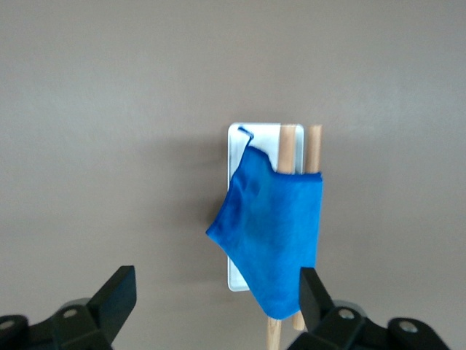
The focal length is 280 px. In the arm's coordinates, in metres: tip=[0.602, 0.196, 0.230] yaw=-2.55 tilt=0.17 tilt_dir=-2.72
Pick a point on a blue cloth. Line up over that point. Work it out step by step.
Blue cloth: at (264, 226)
Going straight down, the gripper lands at: (199, 203)
Error right in the picture ≈ 0.060 m
Error up in the picture ≈ -0.002 m
Picture right, in the arm's axes = (cos(yaw), sin(yaw)) = (cos(-2.55), sin(-2.55)) = (-0.830, -0.558)
Picture up, in the arm's axes = (-sin(yaw), cos(yaw)) = (0.558, -0.830)
Move = error right × picture right + error up × picture up = 0.060 × (-0.830, -0.558) + (-0.002) × (0.558, -0.830) = (-0.051, -0.032) m
Target = tip + move = (0.602, 0.196) + (-0.051, -0.032) = (0.551, 0.164) m
Distance to move = √((-0.051)² + (-0.032)²) = 0.060 m
Lined up before the move (within 0.02 m)? 0.060 ≥ 0.02, so no
